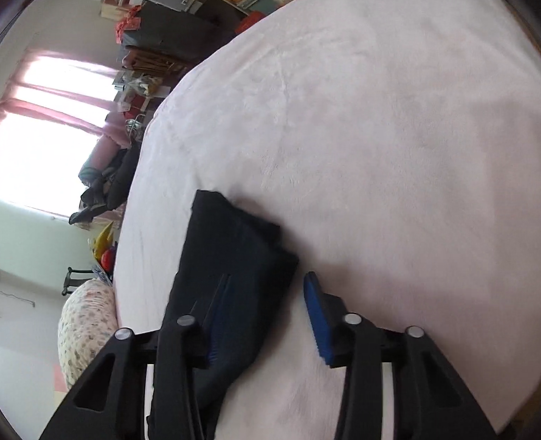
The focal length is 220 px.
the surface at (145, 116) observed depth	62.1 in
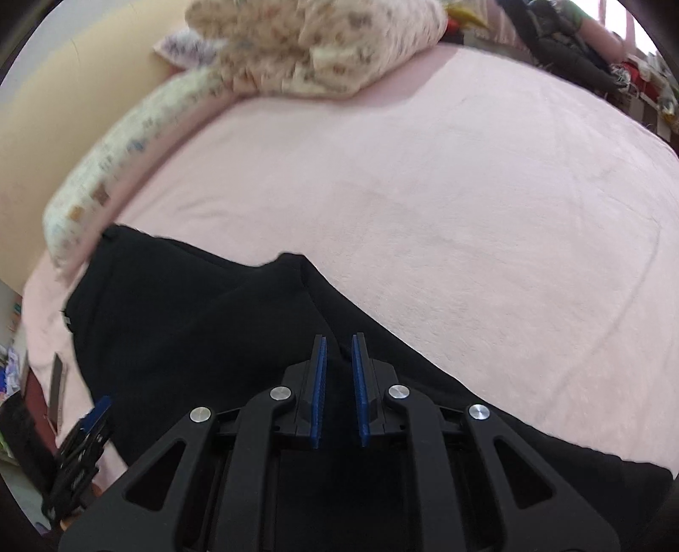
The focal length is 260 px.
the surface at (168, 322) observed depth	7.2 in
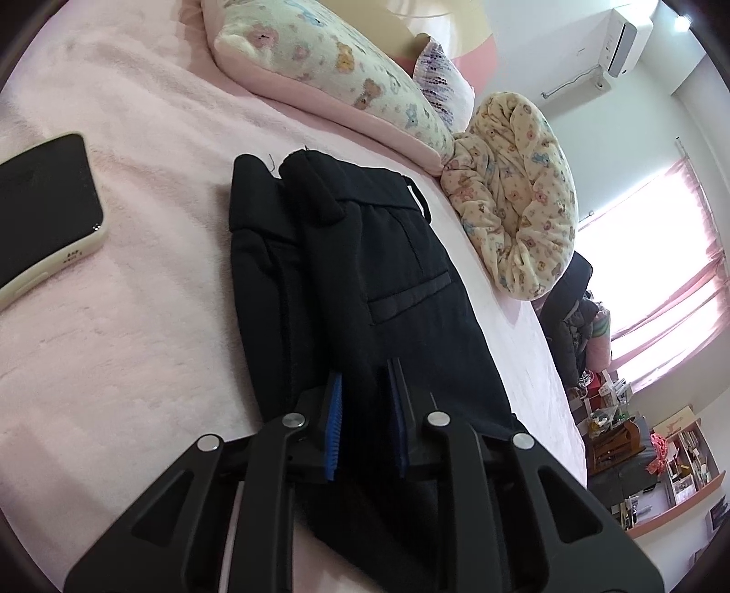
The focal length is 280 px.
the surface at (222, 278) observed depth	4.5 in
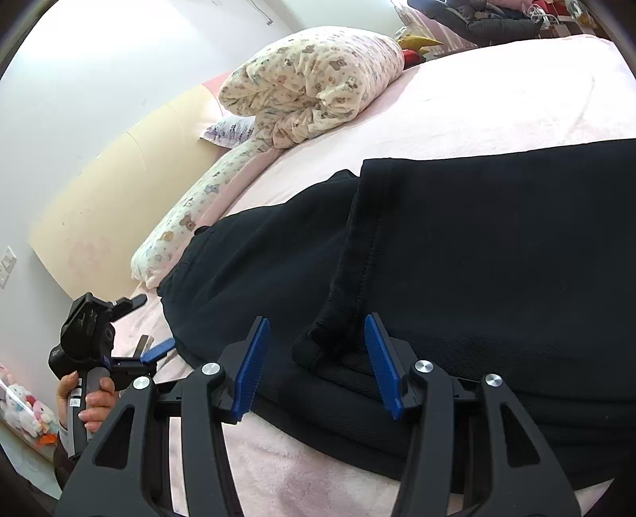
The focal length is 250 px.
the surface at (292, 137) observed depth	27.2 in
